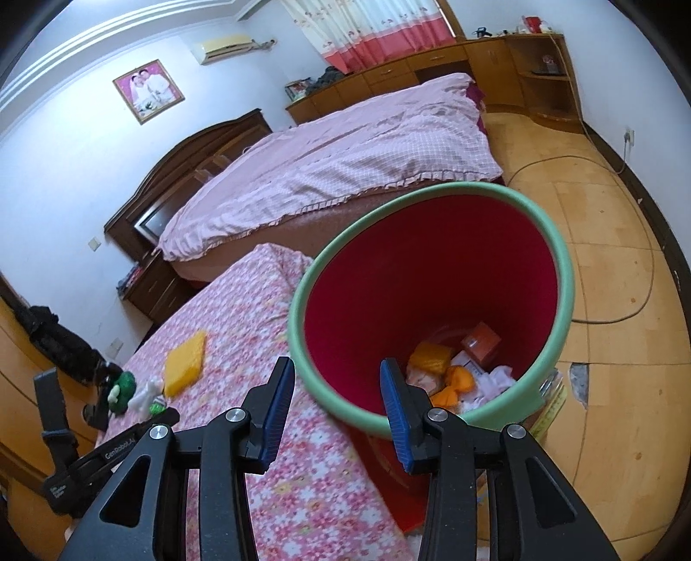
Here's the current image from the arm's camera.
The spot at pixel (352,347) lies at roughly 305 millimeters from the camera.
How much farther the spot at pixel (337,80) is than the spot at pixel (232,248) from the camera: 1213 millimeters.
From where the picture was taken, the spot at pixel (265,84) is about 2473 millimeters away.
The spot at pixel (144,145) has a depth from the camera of 1562 millimeters.
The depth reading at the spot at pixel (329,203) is 700 millimeters.
